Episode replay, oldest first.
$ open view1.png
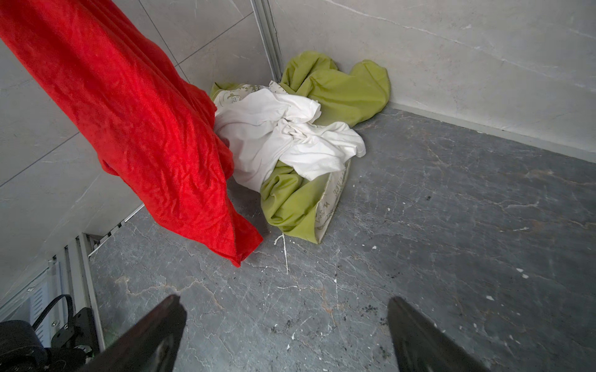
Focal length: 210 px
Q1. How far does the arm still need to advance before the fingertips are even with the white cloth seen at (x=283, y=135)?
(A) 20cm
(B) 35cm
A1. B

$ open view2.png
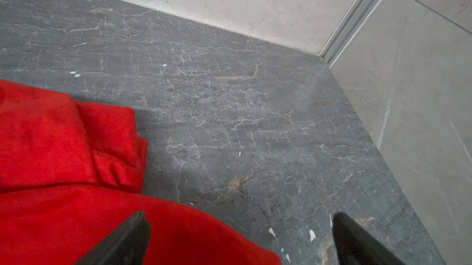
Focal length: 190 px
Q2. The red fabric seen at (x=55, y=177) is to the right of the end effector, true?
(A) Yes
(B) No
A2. B

